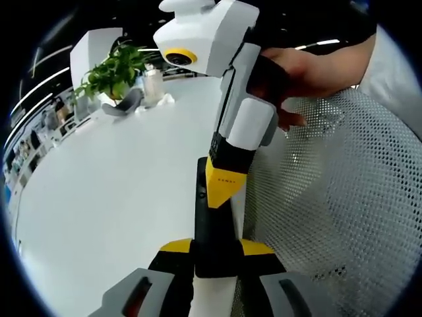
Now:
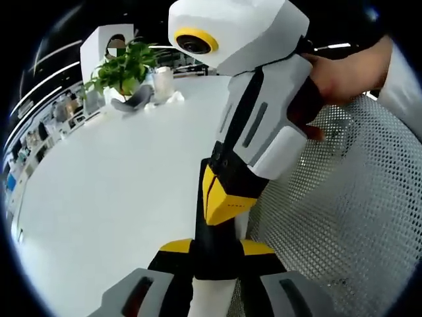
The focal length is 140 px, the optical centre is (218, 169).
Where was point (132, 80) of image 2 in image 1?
[122, 84]
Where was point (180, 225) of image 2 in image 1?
[179, 227]
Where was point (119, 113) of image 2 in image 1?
[110, 118]
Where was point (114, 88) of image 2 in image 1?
[104, 93]
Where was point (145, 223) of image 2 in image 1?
[143, 227]
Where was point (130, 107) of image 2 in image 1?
[121, 111]
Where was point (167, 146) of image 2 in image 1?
[160, 149]
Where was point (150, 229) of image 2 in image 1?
[149, 233]
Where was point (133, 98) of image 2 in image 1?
[124, 102]
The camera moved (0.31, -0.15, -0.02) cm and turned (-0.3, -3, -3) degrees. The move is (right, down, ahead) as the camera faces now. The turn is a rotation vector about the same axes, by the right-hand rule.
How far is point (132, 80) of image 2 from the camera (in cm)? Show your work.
Match in image 1: (122, 84)
Lens distortion: too large to triangulate
Estimated depth ~ 38.1 cm
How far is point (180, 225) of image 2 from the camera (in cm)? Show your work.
Match in image 1: (179, 227)
Lens distortion: too large to triangulate
Estimated depth ~ 13.5 cm
